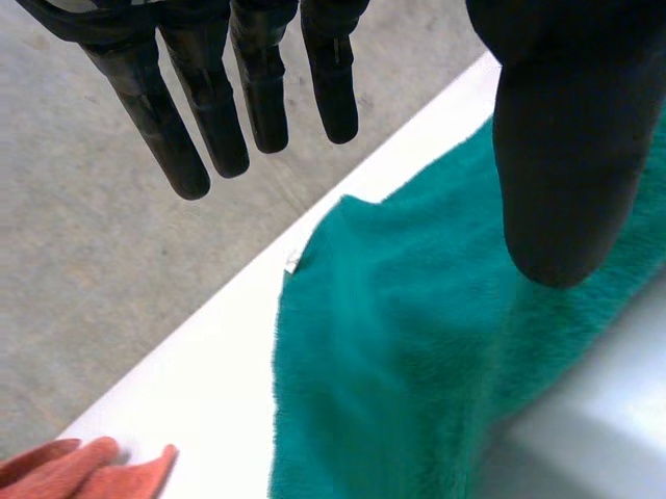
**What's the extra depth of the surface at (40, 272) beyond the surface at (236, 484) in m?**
0.316 meters.

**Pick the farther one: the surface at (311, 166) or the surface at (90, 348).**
The surface at (311, 166).

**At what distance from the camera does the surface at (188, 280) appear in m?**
0.631 meters.

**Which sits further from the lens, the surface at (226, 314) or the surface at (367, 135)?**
The surface at (367, 135).

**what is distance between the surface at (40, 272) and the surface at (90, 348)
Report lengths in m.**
0.126 meters.

